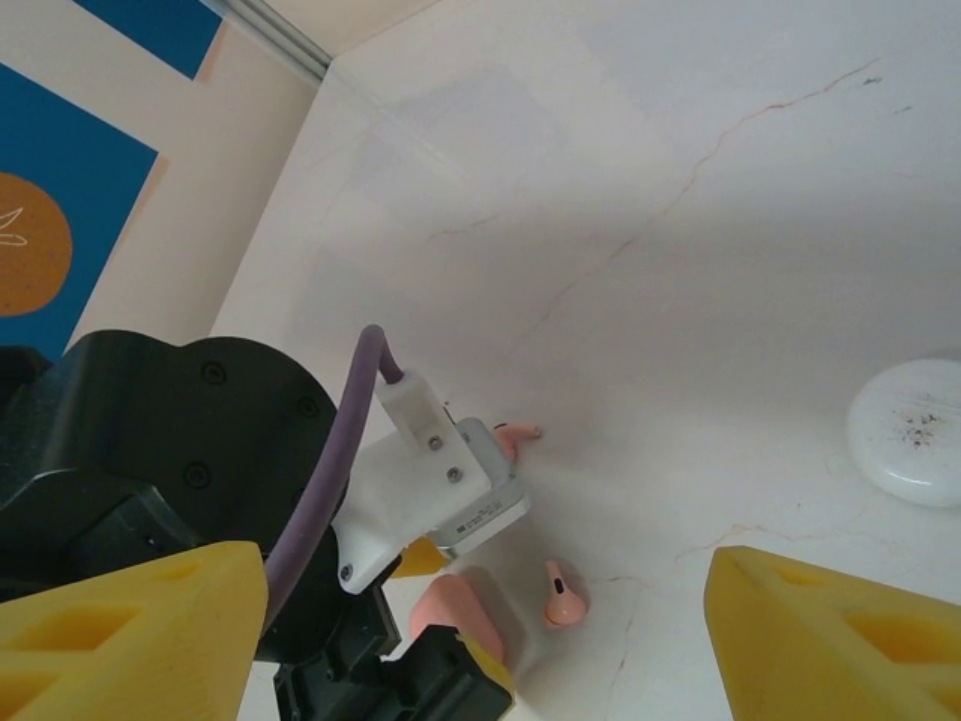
Input: If the left half of the photo were blacked out, could you still see the flat white round disc?
Output: yes
Input: If the gripper moved a little to the left in this view, would it get closer to the flat white round disc?
Output: no
